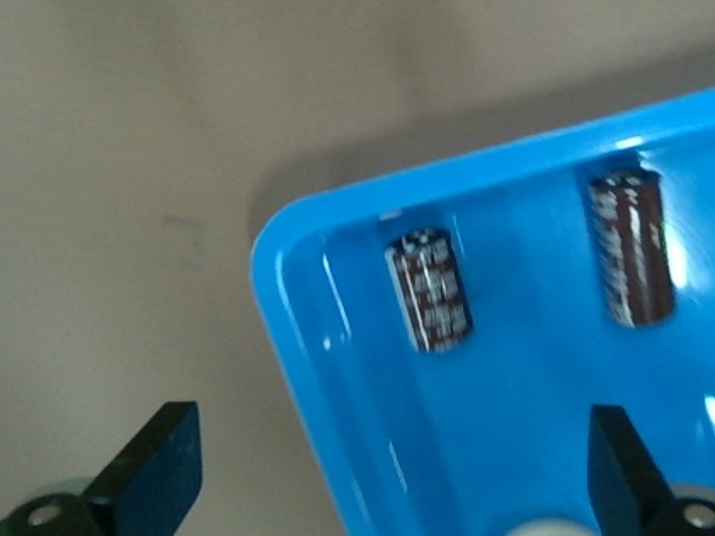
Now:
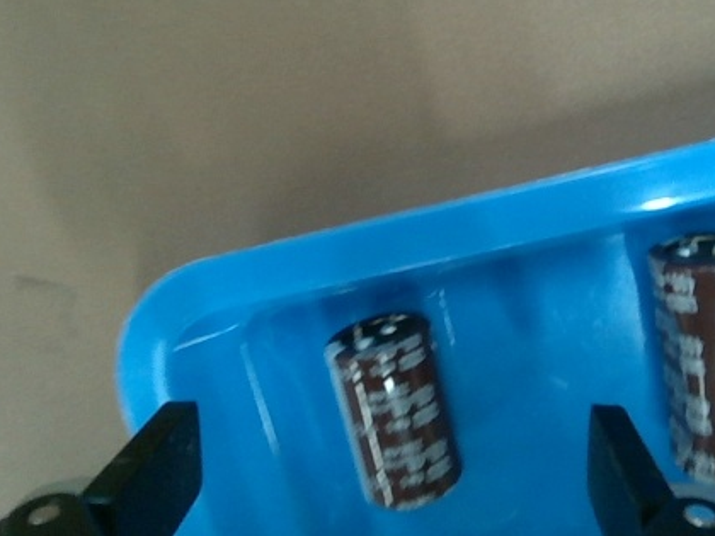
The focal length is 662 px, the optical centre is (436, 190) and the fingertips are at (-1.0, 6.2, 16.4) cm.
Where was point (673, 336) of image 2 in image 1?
[603, 233]
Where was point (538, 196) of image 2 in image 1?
[516, 150]
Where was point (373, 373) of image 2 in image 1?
[418, 265]
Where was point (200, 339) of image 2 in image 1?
[302, 250]
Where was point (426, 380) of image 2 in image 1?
[449, 269]
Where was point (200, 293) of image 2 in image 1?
[301, 220]
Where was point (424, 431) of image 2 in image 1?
[449, 301]
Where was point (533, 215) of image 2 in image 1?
[515, 161]
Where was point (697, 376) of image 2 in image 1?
[618, 258]
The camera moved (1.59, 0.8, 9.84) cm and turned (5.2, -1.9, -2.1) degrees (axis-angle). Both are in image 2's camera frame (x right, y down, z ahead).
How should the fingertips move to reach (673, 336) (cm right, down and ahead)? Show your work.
Same point in image 1: (603, 233)
Lens distortion: small
Corrected for the turn = (603, 233) rotated by (-5.2, 1.9, 2.1) degrees = (626, 301)
Shift in x = 626 − 673 = -47 px
Pixels from centre = 626 − 436 = 190 px
Depth = (focal length × move right − pixels from centre × move ahead) ÷ shift = (662 × 1.59 − 190 × 9.84) ÷ (-47) = (1052.58 − 1869.6) ÷ (-47) = -817.02 ÷ (-47) = 17.4 cm
Right of the camera = (x − centre x) × depth ÷ focal length = (673 − 436) × 17.4 ÷ 662 = 6.2 cm
Down from the camera = (y − centre y) × depth ÷ focal length = (336 − 190) × 17.4 ÷ 662 = 3.8 cm
From the fingertips = (right, down, depth) − fingertips = (6.2, 3.8, 17.4) − (-1.0, 6.2, 16.4) = (7.2, -2.4, 1.0) cm
Between the fingers? no
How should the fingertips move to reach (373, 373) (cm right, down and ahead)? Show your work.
Same point in image 1: (418, 265)
Lens distortion: small
Corrected for the turn = (418, 265) rotated by (-5.2, 1.9, 2.1) degrees = (436, 326)
Shift in x = 436 − 373 = 63 px
Pixels from centre = 436 − 436 = 0 px
Depth = (focal length × move right − pixels from centre × move ahead) ÷ shift = (662 × 1.59 − 0 × 9.84) ÷ 63 = (1052.58 − 0) ÷ 63 = 1052.58 ÷ 63 = 16.7 cm
Right of the camera = (x − centre x) × depth ÷ focal length = (373 − 436) × 16.7 ÷ 662 = -1.6 cm
Down from the camera = (y − centre y) × depth ÷ focal length = (373 − 190) × 16.7 ÷ 662 = 4.6 cm
From the fingertips = (right, down, depth) − fingertips = (-1.6, 4.6, 16.7) − (-1.0, 6.2, 16.4) = (-0.6, -1.6, 0.3) cm
Between the fingers? maybe
